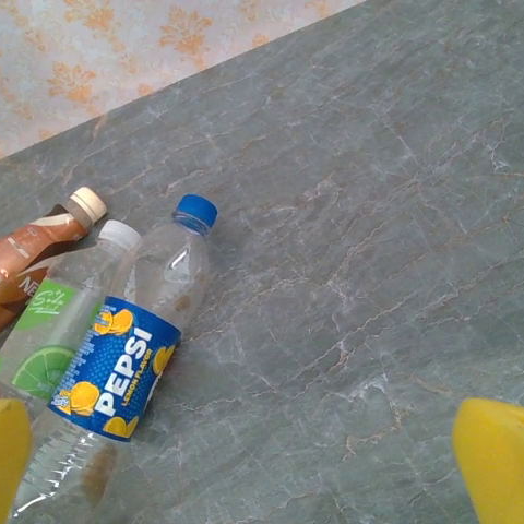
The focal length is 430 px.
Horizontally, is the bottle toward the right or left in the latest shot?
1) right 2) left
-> 2
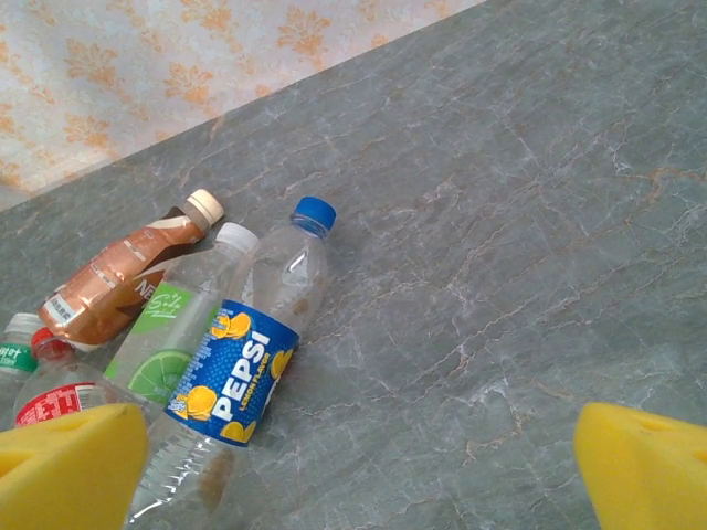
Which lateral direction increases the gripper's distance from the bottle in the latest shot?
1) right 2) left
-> 1
